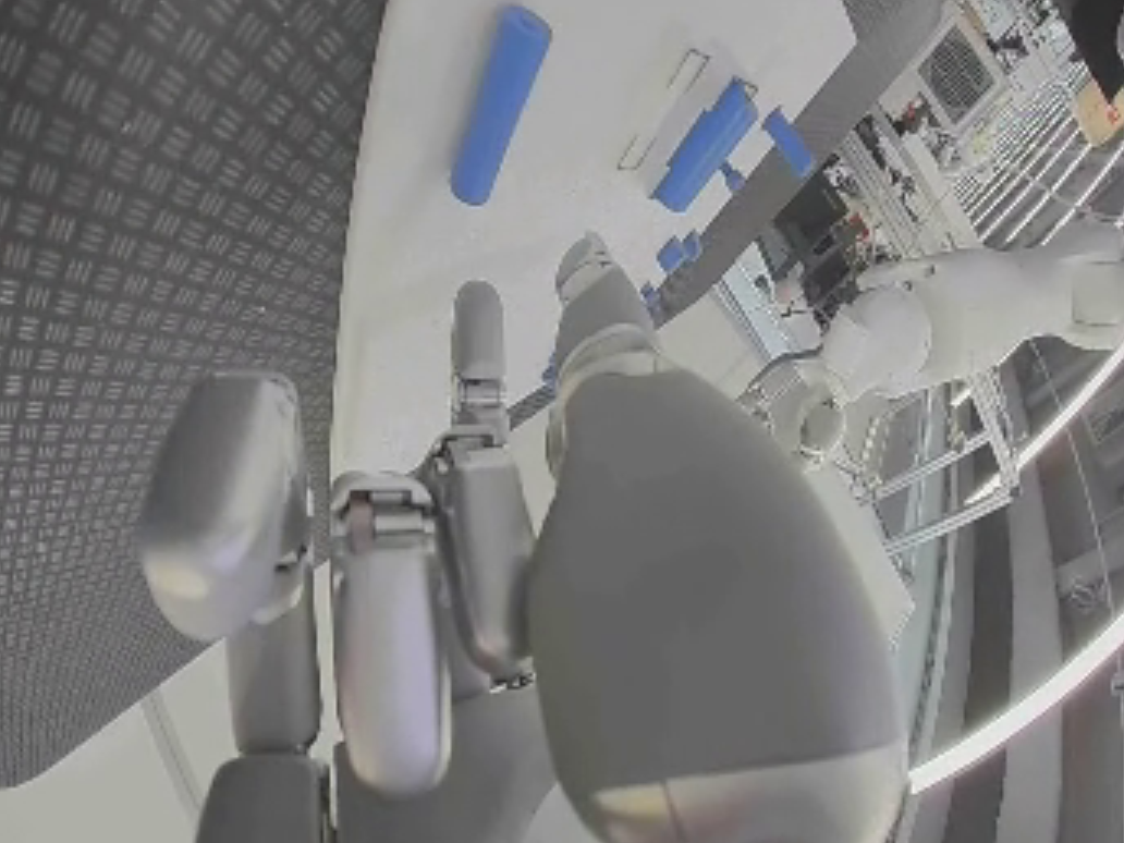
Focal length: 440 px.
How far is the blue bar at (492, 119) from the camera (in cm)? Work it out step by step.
True size ≈ 5.0 cm
Edges: (466, 199), (529, 10)
Size in pixels = √((529 - 466)² + (199 - 10)²) = 199 px
Distance from the camera = focal length · true size / size in pixels = 440 · 5.0 / 199 = 11.1 cm
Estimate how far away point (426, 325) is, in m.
0.200
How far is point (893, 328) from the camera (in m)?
0.361
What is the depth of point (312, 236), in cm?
12.3
